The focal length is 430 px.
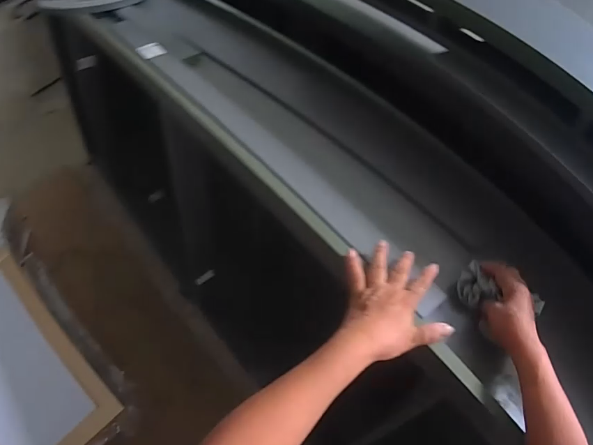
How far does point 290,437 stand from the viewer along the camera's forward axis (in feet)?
1.20

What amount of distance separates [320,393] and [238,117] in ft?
1.62

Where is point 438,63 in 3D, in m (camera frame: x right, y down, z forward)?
(0.235, -0.261, 0.643)

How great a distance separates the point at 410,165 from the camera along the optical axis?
26.58 inches

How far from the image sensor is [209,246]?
43.52 inches

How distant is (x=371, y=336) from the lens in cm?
43.0

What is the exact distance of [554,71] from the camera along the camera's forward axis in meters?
0.53

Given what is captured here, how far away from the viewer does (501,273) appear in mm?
524

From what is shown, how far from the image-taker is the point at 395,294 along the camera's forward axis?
48.1 centimetres

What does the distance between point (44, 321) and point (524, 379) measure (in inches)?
43.19

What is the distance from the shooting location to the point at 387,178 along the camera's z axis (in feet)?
2.22

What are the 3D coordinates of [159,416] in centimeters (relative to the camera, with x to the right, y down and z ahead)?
(-42.0, 60.5, 119.4)

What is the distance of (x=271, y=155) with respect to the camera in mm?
672

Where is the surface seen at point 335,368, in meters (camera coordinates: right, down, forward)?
(0.040, 0.144, 0.407)
